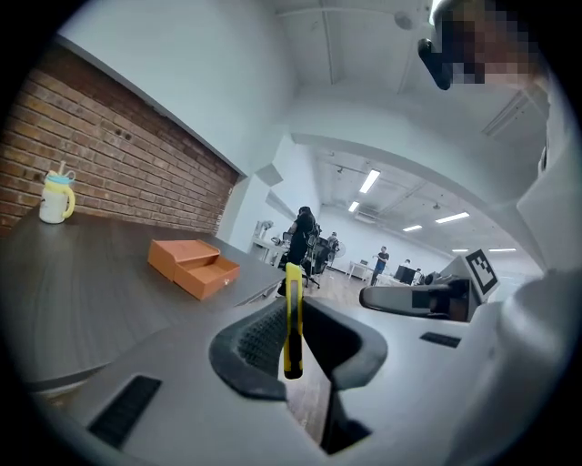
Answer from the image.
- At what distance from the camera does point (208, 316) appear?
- ~0.28 m.
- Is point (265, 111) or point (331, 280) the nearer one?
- Point (265, 111).
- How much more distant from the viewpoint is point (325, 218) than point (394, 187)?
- ~2.25 m.
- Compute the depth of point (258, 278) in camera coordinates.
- ~0.63 m.
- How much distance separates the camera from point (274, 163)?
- ~1.36 m.
